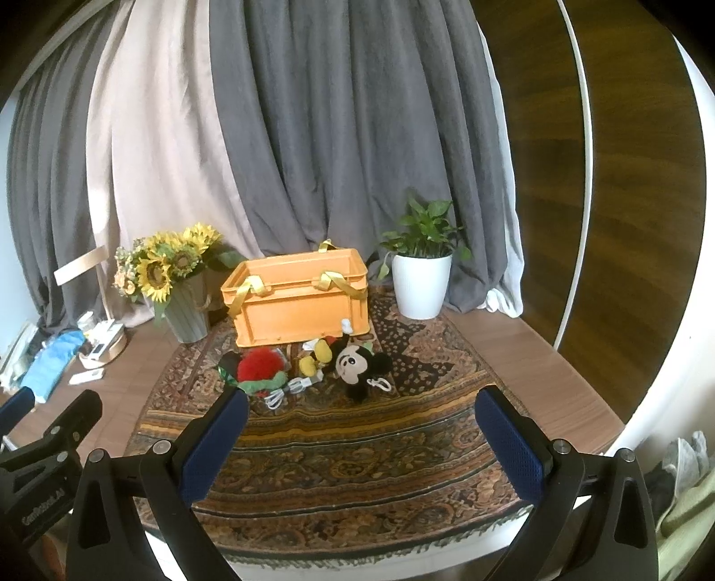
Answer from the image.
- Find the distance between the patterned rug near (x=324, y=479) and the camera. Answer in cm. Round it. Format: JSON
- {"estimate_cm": 30}
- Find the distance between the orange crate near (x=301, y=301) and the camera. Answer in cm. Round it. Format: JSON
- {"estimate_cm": 54}
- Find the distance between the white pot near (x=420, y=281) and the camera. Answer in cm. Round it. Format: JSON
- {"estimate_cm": 59}
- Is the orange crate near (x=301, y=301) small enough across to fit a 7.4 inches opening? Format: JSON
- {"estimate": false}
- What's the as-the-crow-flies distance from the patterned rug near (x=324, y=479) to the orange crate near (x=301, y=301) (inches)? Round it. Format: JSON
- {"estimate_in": 13}
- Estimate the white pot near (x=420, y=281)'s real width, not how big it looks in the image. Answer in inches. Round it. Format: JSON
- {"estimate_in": 5}
